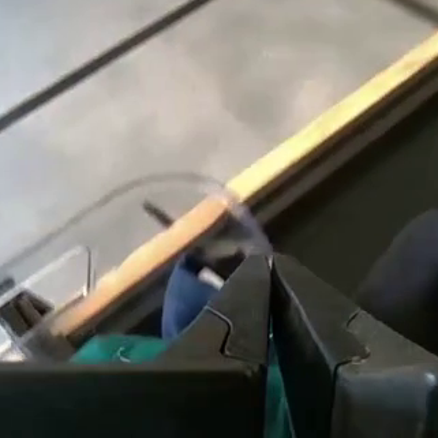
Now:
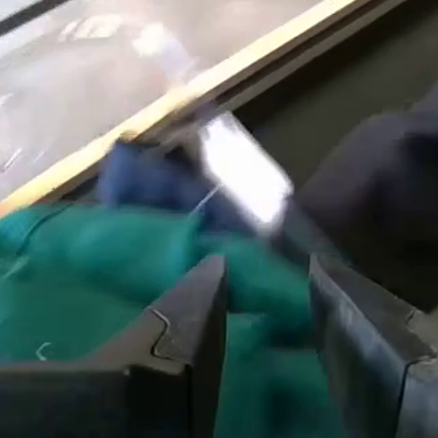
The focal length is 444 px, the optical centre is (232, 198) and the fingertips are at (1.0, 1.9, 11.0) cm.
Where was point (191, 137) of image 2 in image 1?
[236, 247]
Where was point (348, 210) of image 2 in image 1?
[406, 312]
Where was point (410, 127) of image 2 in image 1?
out of view
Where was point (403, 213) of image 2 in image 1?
out of view
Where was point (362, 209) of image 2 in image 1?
[421, 310]
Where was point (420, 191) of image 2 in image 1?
out of view
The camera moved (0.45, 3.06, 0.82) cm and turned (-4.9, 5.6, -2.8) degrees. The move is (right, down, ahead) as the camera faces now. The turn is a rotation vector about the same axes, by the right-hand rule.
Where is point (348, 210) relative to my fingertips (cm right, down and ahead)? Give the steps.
Same point in image 1: (406, 312)
Lens distortion: small
With the camera's turn undone = (406, 312) rotated by (4.9, -5.6, 2.8) degrees = (350, 276)
Shift in y = 276 − 210 = 66 px
Pixels from centre = 276 − 198 = 78 px
Depth = (focal length × move down − pixels from centre × move ahead) / shift = (444 × 3.06 − 78 × 0.82) / 66 = (1358.64 − 63.96) / 66 = 1294.68 / 66 = 19.6 cm
Right of the camera = (x − centre x) × depth / focal length = (348 − 232) × 19.6 / 444 = 5.1 cm
Down from the camera = (y − centre y) × depth / focal length = (210 − 198) × 19.6 / 444 = 0.5 cm
From the fingertips = (right, down, depth) − fingertips = (5.1, 0.5, 19.6) − (1.0, 1.9, 11.0) = (4.1, -1.4, 8.6) cm
Would the fingertips close on that exact spot? no
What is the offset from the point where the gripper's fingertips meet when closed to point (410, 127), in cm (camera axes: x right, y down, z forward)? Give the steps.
Same point in image 1: out of view, so can't triangulate
Depth ≈ 17.9 cm
Right of the camera = (x − centre x) × depth / focal length = (410 − 232) × 17.9 / 444 = 7.2 cm
Down from the camera = (y − centre y) × depth / focal length = (127 − 198) × 17.9 / 444 = -2.9 cm
From the fingertips = (right, down, depth) − fingertips = (7.2, -2.9, 17.9) − (1.0, 1.9, 11.0) = (6.2, -4.8, 6.9) cm
Would the fingertips close on that exact spot? no
